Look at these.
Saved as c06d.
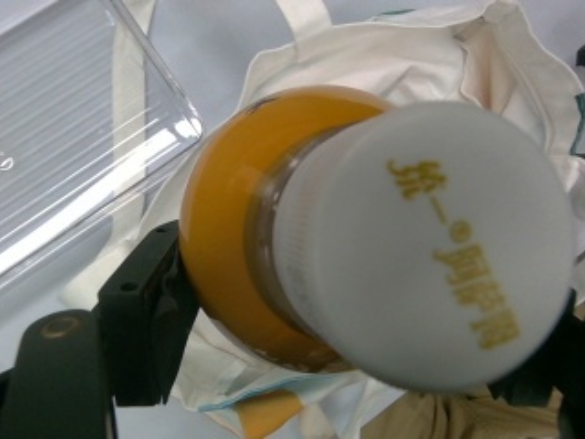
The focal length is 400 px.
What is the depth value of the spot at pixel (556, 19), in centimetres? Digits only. 35.7
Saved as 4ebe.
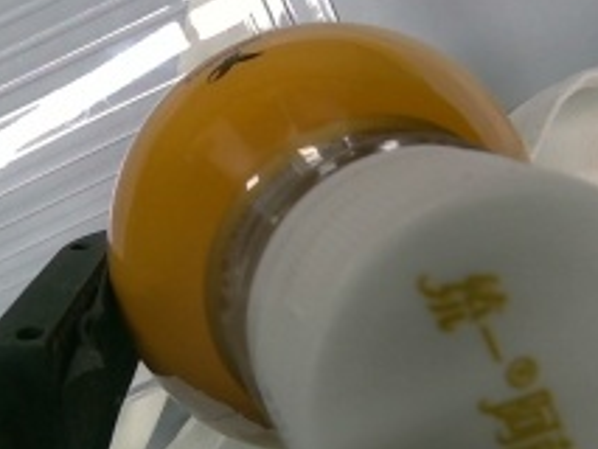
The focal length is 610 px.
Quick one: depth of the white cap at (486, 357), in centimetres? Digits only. 5.2
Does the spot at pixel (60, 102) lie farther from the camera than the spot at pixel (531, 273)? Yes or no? Yes.
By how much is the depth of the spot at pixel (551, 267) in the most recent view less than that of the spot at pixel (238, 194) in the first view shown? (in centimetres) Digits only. 2.6
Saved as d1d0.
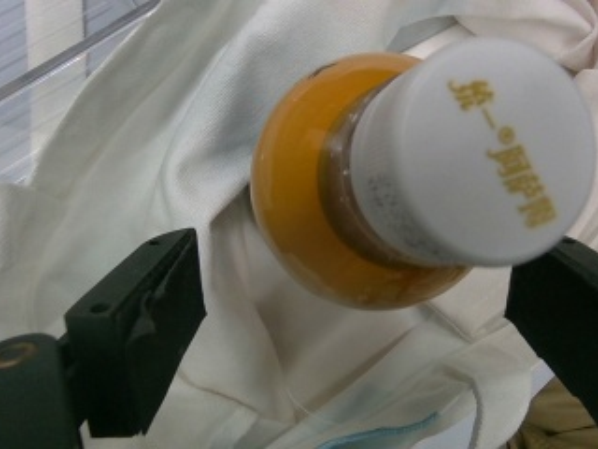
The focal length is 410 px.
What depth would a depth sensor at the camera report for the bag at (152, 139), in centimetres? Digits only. 17.7
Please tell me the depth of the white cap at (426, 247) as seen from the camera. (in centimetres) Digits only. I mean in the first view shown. 5.0
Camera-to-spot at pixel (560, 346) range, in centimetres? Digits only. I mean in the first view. 7.5
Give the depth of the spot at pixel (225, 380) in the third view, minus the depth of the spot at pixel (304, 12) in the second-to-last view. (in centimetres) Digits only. -5.2
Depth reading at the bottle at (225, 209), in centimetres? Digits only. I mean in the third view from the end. 7.8
